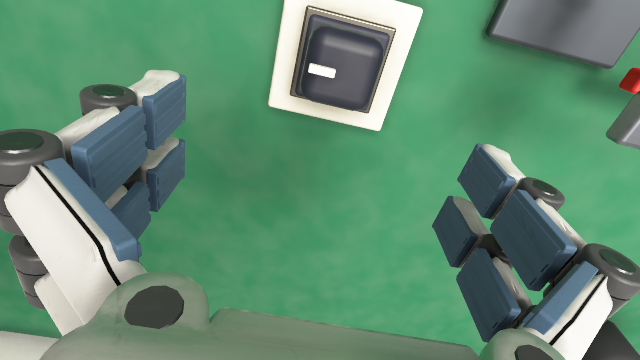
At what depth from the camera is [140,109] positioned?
99 mm

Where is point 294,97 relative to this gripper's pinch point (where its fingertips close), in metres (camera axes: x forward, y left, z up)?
(0.142, 0.024, 0.062)

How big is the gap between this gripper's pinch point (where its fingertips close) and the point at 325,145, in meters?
0.177

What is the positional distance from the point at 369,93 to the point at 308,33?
63mm

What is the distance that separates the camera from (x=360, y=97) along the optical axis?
25.1cm

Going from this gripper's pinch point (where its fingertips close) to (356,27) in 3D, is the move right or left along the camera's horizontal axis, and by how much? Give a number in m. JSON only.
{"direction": "right", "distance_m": 0.025}

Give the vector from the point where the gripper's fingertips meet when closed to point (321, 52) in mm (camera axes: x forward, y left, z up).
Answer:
(86, 1, 80)

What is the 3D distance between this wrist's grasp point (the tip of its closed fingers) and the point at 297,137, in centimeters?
17.6

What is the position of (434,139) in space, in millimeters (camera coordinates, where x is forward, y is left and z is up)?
(319, -108, 38)

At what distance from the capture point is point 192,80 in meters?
0.292

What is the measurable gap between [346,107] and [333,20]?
0.063m

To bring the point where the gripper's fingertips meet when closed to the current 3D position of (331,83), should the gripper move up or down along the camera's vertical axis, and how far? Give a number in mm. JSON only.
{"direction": "up", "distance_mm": 61}

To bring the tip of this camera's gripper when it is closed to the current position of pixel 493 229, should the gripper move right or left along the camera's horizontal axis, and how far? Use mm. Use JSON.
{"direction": "right", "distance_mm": 60}

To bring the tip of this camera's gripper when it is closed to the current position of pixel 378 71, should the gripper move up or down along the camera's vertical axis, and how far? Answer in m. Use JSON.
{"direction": "up", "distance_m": 0.070}

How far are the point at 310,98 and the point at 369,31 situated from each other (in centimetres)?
6.5

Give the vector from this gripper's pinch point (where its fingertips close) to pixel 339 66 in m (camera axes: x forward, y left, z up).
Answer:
(0.090, -0.012, 0.071)

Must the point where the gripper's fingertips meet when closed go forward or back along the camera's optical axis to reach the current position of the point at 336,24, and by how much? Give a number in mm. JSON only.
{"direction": "forward", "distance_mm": 96}

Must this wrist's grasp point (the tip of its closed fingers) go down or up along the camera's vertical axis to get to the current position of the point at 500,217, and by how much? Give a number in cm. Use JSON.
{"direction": "down", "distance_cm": 2.2}

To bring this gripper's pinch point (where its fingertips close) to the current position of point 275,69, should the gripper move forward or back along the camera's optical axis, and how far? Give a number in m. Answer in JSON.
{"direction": "forward", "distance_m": 0.130}

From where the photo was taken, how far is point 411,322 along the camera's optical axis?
47.1 cm
